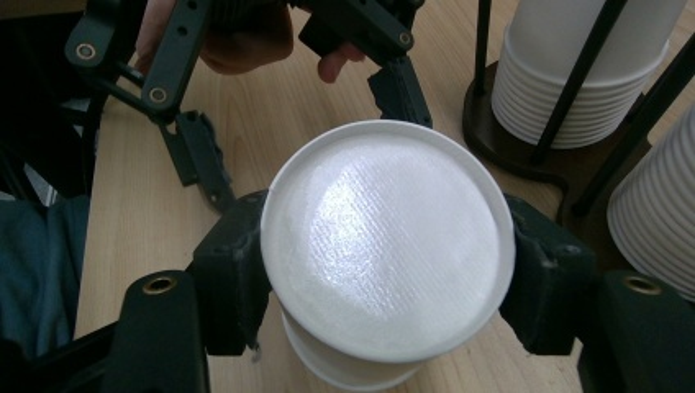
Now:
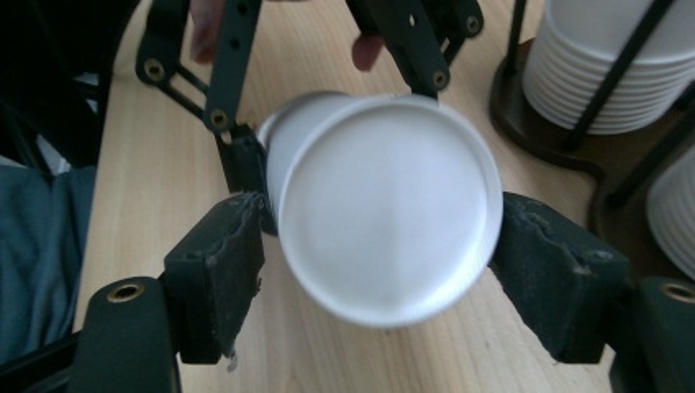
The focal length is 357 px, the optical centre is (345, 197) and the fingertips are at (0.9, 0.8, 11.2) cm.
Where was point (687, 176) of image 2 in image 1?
[640, 180]
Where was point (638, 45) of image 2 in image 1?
[583, 72]
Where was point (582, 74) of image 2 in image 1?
[541, 96]
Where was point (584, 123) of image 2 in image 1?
[546, 139]
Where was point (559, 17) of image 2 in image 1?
[516, 45]
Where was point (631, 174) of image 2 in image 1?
[591, 184]
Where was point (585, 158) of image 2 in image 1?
[551, 171]
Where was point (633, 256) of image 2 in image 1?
[598, 253]
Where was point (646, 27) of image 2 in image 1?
[587, 57]
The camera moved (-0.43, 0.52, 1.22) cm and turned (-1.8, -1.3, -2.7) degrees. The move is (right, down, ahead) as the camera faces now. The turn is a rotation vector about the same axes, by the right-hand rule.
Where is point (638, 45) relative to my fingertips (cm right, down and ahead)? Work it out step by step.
Match in image 1: (583, 72)
Lens distortion: small
With the camera's turn undone = (583, 72) rotated by (1.8, 1.3, 2.7) degrees = (604, 69)
Parallax in x = 604 - 638 = -34 px
Pixels from centre = 604 - 345 = 259 px
Depth = (focal length * move right - pixels from centre * move ahead) / parallax = (357 * (-0.43) - 259 * 1.22) / (-34) = (-153.51 - 315.98) / (-34) = -469.49 / (-34) = 13.8 cm
Right of the camera = (x - centre x) * depth / focal length = (638 - 345) * 13.8 / 357 = 11.3 cm
Down from the camera = (y - centre y) * depth / focal length = (45 - 197) * 13.8 / 357 = -5.9 cm
Offset = (right, down, depth) - fingertips = (11.3, -5.9, 13.8) - (0.9, 0.8, 11.2) = (10.4, -6.7, 2.6) cm
Would closing now pinch that exact spot? no
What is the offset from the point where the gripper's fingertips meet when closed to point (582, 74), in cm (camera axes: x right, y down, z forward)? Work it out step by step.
Match in image 1: (541, 96)
Lens distortion: small
With the camera's turn undone = (541, 96) rotated by (1.8, 1.3, 2.7) degrees = (558, 92)
Parallax in x = 558 - 582 = -24 px
Pixels from centre = 558 - 345 = 213 px
Depth = (focal length * move right - pixels from centre * move ahead) / parallax = (357 * (-0.43) - 213 * 1.22) / (-24) = (-153.51 - 259.86) / (-24) = -413.37 / (-24) = 17.2 cm
Right of the camera = (x - centre x) * depth / focal length = (582 - 345) * 17.2 / 357 = 11.4 cm
Down from the camera = (y - centre y) * depth / focal length = (74 - 197) * 17.2 / 357 = -5.9 cm
Offset = (right, down, depth) - fingertips = (11.4, -5.9, 17.2) - (0.9, 0.8, 11.2) = (10.5, -6.7, 6.0) cm
Would closing now pinch that exact spot? no
